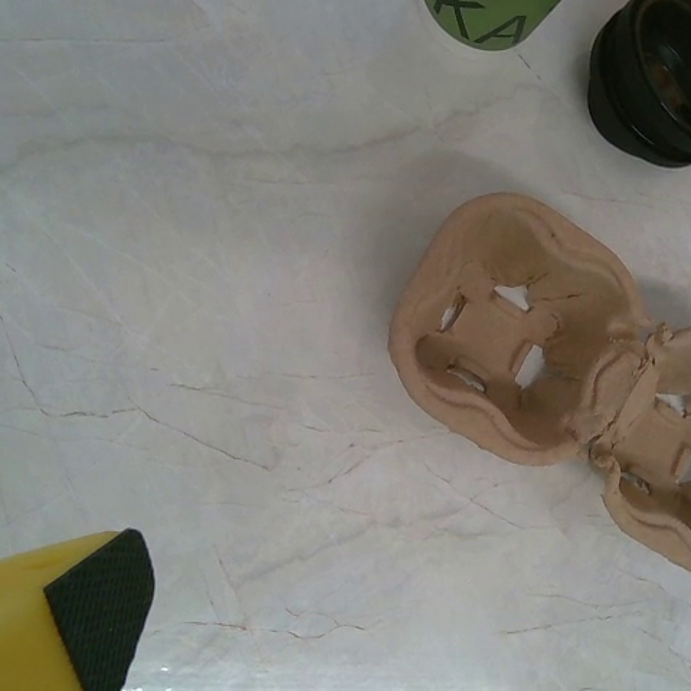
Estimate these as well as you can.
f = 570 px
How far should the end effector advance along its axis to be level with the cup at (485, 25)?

23.2 cm

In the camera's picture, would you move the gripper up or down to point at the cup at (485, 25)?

up

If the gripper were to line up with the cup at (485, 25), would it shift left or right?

right

